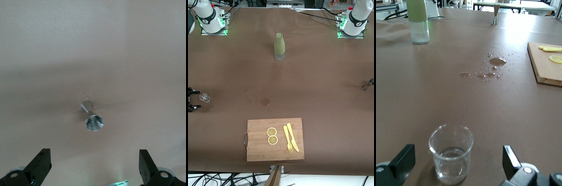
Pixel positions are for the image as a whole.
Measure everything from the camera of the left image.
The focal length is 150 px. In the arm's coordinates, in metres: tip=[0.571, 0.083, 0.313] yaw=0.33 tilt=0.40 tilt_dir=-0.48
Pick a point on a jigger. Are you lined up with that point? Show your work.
Jigger: at (93, 118)
Where the gripper would land: (71, 78)
Gap right in the image ≈ 0.042 m
Gap up in the image ≈ -0.091 m
Image right, in the arm's axes = (cos(yaw), sin(yaw)) = (cos(0.33), sin(0.33)) = (0.946, 0.324)
Image up, in the arm's axes = (-sin(yaw), cos(yaw)) = (-0.324, 0.946)
Move = gap right × image right + gap up × image up = 0.042 × (0.946, 0.324) + (-0.091) × (-0.324, 0.946) = (0.069, -0.072) m
Target = tip + move = (0.571, 0.083) + (0.069, -0.072) = (0.640, 0.011) m
Length of the move = √(0.069² + (-0.072)²) = 0.100 m
Lined up (within 0.02 m)? 0.100 ≥ 0.02, so no
